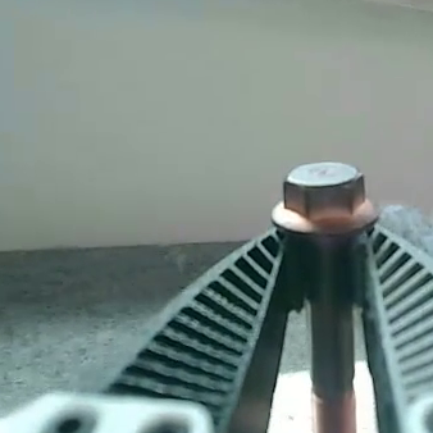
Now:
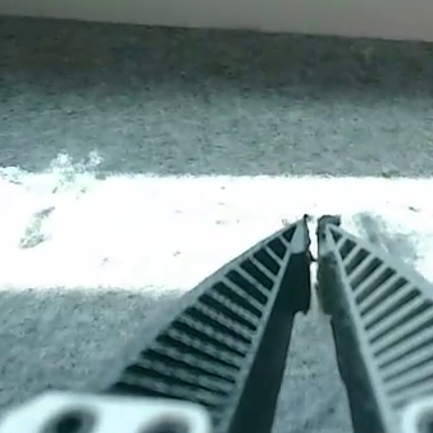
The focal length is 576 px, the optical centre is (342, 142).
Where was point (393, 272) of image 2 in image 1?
on the gripper
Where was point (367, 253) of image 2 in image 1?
on the gripper
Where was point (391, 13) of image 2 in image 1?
[202, 220]
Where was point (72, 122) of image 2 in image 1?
out of view
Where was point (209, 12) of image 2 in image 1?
[14, 236]
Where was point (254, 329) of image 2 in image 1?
on the gripper
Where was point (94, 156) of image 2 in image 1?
out of view
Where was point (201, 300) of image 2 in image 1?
on the gripper
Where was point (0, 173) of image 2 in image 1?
out of view
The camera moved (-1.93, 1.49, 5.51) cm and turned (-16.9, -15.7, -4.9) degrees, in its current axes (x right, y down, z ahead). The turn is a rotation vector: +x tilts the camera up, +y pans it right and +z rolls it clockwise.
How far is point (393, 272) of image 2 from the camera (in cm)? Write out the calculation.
Same point in image 1: it moves with the camera, so can't triangulate
Depth by eye ≈ 10.8 cm
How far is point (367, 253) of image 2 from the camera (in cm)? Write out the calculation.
Same point in image 1: it moves with the camera, so can't triangulate
Depth by eye ≈ 11.6 cm
